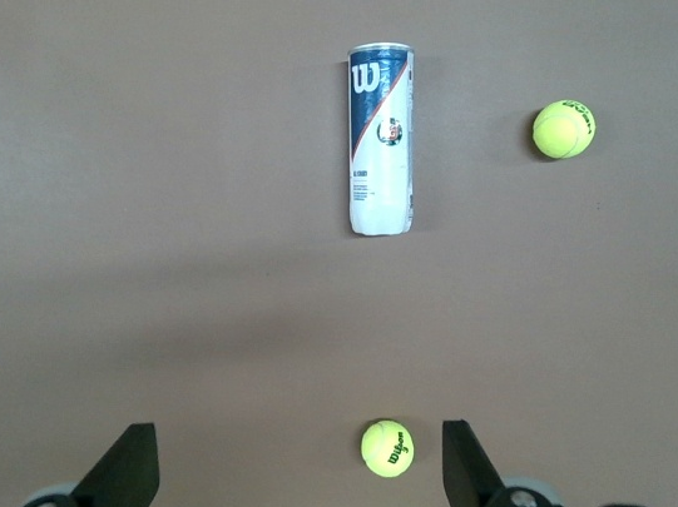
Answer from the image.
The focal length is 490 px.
A grasp on the can requires a jaw opening of about 69mm.
The maximum extent of the can is roughly 209mm.
From where the picture was taken, the can is about 525mm away.
